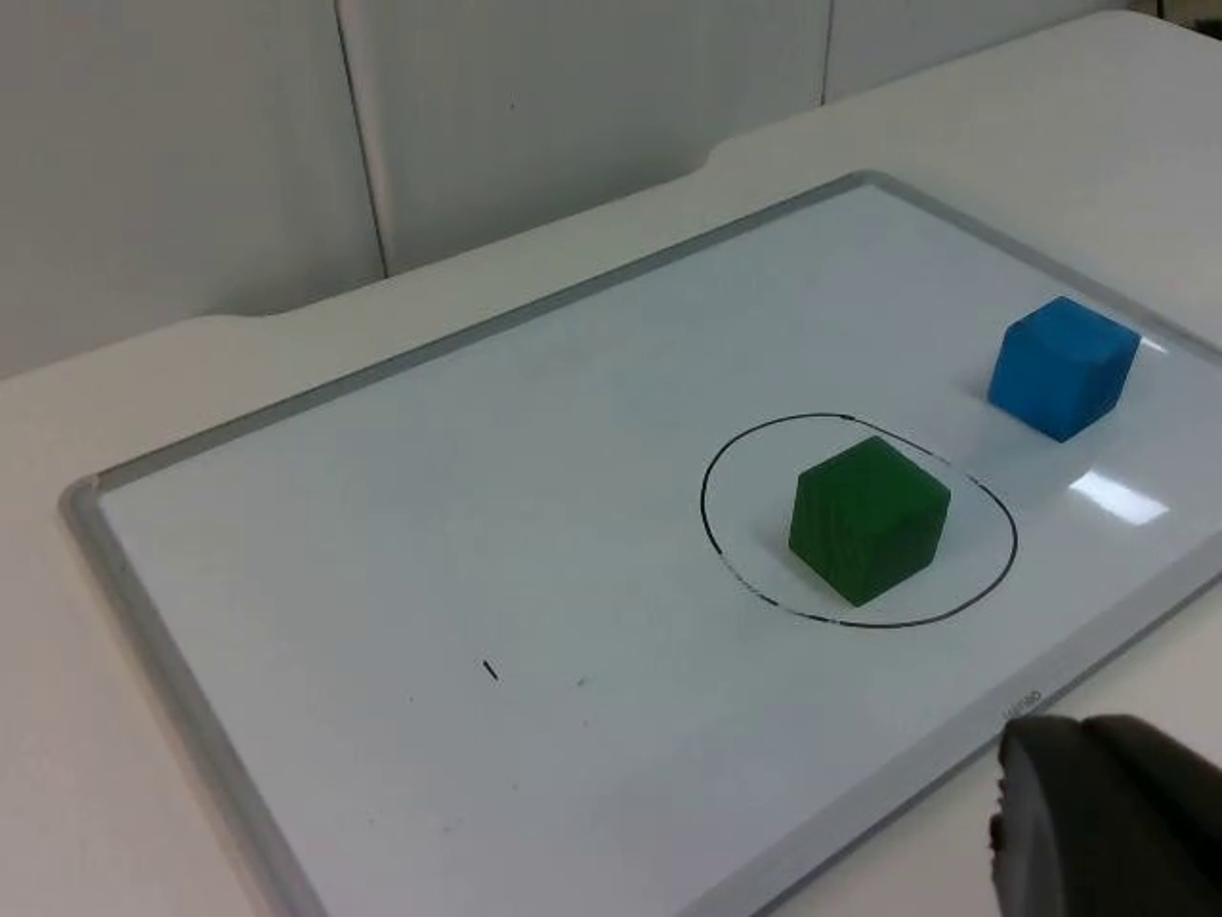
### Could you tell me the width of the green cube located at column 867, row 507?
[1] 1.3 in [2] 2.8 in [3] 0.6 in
2

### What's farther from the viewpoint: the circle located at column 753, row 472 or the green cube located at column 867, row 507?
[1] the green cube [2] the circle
2

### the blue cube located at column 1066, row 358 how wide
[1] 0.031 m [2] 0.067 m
2

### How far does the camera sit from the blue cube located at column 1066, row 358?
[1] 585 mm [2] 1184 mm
1

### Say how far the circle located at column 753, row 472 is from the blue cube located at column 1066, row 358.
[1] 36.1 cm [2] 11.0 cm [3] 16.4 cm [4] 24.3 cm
3

